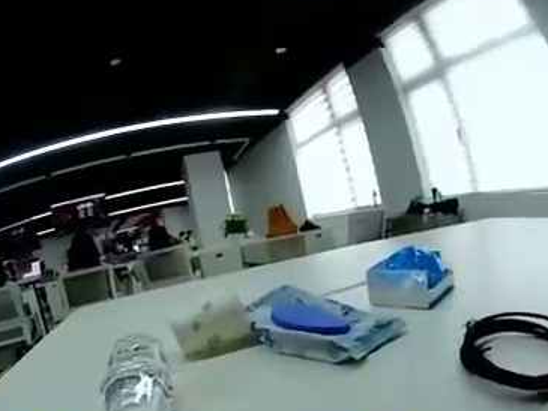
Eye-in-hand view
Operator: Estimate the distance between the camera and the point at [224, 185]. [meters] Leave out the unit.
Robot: 6.00
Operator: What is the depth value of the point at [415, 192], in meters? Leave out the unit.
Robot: 3.38
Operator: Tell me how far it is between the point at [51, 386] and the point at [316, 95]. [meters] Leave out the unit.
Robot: 5.19
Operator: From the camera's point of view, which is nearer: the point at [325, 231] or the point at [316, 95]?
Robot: point at [325, 231]
